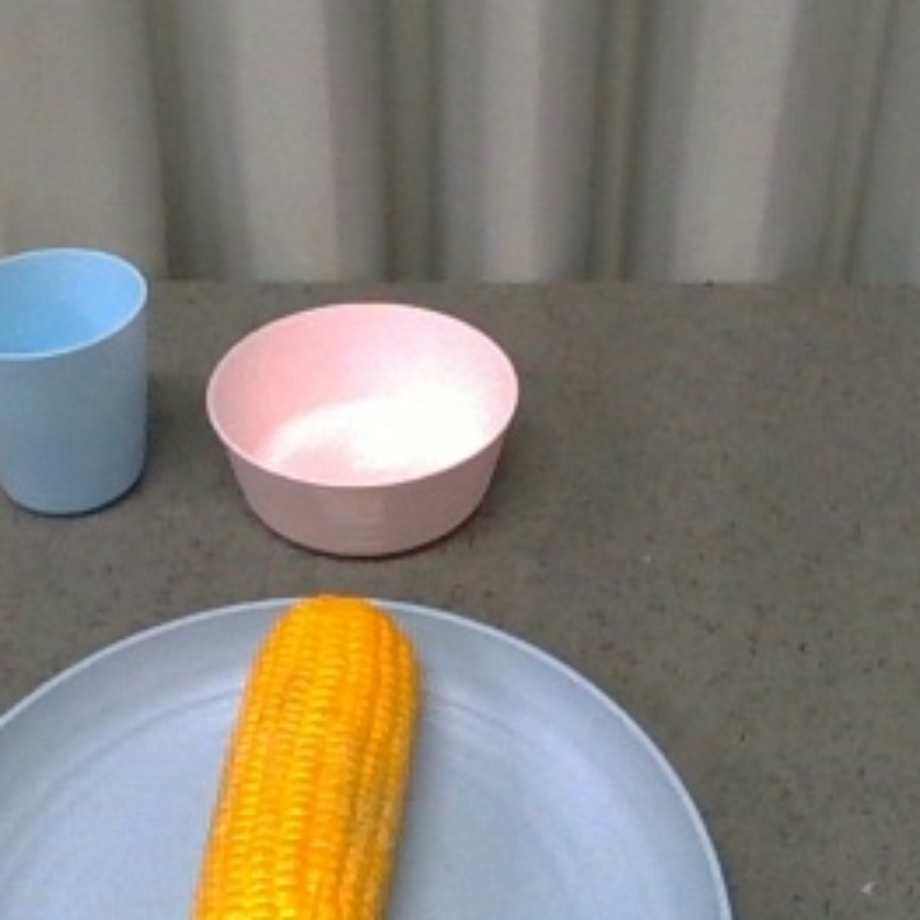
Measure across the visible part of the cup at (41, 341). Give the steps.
True span: about 10.4 cm
Opposite edges: (41, 250), (41, 512)
Span in the image = 512 - 250 = 262 px
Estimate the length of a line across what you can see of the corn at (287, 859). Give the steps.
True span: about 4.7 cm
Opposite edges: (206, 844), (385, 879)
Span in the image = sqrt((385 - 206)^2 + (879 - 844)^2) = 182 px
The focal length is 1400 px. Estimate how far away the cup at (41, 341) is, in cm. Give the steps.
Depth = focal length * true span / span in the image = 1400 * 10.4 / 262 = 55.6 cm
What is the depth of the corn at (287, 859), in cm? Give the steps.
Depth = focal length * true span / span in the image = 1400 * 4.7 / 182 = 36.2 cm
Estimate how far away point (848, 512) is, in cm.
54.2
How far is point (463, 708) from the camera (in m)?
0.441
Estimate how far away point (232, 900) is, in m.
0.343
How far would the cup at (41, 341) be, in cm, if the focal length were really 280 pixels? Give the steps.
Depth = focal length * true span / span in the image = 280 * 10.4 / 262 = 11.1 cm
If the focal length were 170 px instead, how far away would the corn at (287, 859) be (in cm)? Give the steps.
Depth = focal length * true span / span in the image = 170 * 4.7 / 182 = 4.4 cm
